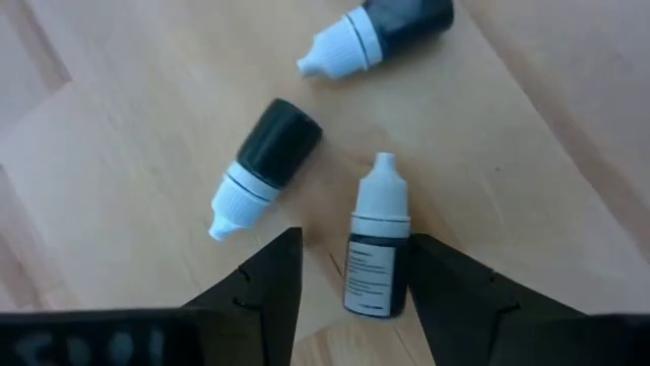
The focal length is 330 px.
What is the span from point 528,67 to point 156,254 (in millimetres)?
144

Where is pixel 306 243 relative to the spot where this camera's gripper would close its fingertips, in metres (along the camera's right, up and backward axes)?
(-0.017, 0.000, -0.004)

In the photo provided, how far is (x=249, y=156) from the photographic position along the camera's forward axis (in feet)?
0.326

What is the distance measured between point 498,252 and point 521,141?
0.120 feet

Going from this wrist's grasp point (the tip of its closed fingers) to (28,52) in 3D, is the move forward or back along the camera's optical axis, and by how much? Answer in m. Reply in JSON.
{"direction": "forward", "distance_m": 0.020}

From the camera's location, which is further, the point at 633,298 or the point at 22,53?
the point at 22,53

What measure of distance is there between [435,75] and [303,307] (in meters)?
0.090

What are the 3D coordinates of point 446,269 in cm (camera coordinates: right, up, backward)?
(2.9, -2.0, -7.9)

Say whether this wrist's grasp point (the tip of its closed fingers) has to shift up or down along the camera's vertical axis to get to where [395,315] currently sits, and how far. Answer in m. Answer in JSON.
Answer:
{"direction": "down", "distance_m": 0.019}

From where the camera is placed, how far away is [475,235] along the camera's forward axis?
106 millimetres

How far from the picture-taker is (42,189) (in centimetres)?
12.7

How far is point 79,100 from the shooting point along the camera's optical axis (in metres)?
0.126

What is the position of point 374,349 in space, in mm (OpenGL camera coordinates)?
(15, -54, -109)

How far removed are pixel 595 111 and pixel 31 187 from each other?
8.02 inches

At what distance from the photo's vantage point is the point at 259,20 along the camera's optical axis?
118mm

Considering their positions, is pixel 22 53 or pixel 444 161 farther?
pixel 22 53

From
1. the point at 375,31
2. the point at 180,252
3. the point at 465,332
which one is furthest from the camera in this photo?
the point at 180,252

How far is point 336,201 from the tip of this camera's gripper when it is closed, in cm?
1.6

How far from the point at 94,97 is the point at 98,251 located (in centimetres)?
5.9

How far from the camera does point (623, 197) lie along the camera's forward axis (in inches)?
4.00

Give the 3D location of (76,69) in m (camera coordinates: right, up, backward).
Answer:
(-0.098, 0.046, -0.127)

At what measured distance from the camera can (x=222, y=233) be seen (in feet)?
0.349

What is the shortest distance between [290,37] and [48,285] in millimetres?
131

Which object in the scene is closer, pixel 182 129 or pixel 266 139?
pixel 266 139

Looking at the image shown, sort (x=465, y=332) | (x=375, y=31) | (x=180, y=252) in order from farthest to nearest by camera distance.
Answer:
1. (x=180, y=252)
2. (x=375, y=31)
3. (x=465, y=332)

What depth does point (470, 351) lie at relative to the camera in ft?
0.227

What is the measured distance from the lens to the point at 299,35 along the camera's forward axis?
116 millimetres
